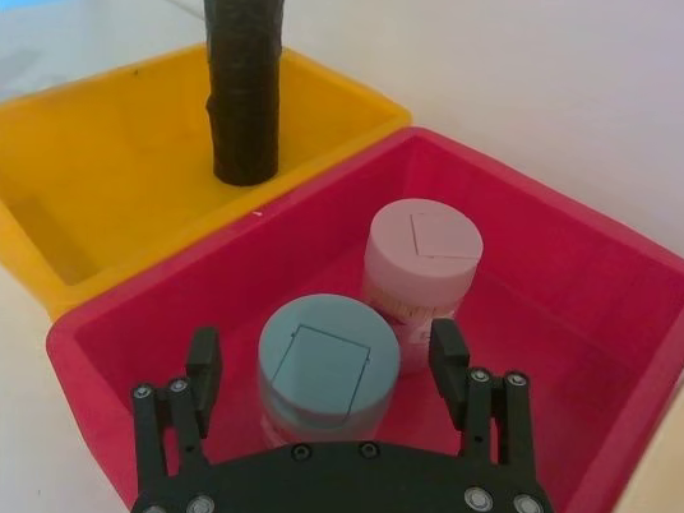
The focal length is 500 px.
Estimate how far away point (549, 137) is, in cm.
32.4
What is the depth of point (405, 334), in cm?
22.8
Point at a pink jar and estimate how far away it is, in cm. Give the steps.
Pixel: (424, 249)
Edge pixels: (365, 259), (458, 306)
Apparent size = sqrt((458 - 365)^2 + (306 - 259)^2) = 104 px
Actual size: about 4.5 cm
Distance = focal length * actual size / apparent size = 500 * 4.5 / 104 = 21.6 cm
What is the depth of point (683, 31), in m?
0.253
